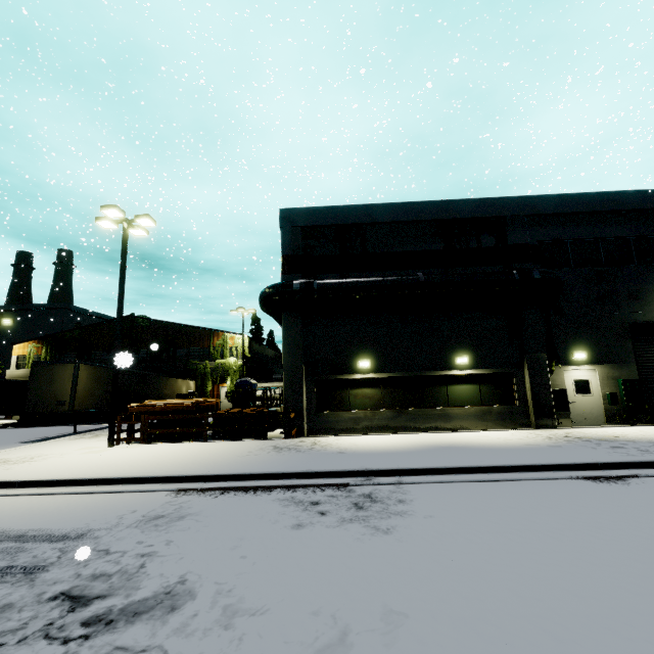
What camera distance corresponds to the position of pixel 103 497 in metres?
7.83

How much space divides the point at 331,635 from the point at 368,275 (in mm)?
13942

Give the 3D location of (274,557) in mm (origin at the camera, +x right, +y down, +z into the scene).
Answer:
(-769, 3367, 4777)

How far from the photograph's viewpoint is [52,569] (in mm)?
4691

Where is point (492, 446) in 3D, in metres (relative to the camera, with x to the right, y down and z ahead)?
(5.38, 3.88, 10.66)

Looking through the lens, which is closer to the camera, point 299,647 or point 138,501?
point 299,647

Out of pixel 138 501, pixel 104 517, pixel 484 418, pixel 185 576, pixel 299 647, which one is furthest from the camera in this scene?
pixel 484 418

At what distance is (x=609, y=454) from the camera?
9000mm

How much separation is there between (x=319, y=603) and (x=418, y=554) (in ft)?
5.60

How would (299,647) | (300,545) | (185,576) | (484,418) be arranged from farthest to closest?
(484,418) → (300,545) → (185,576) → (299,647)

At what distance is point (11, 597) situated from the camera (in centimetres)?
408

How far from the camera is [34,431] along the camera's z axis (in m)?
22.0

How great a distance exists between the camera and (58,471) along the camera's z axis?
372 inches

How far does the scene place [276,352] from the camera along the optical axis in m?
51.3

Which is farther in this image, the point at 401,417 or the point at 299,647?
the point at 401,417

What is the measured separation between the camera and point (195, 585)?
4176mm

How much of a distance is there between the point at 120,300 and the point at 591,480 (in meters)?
17.1

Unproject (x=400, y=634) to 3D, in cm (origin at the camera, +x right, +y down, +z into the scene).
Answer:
(73, 305, 325)

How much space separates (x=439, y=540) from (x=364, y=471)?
3.36 m

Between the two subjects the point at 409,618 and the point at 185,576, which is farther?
the point at 185,576

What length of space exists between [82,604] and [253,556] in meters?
2.06

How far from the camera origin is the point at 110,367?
2039 centimetres

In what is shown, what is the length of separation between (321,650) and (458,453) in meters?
7.89
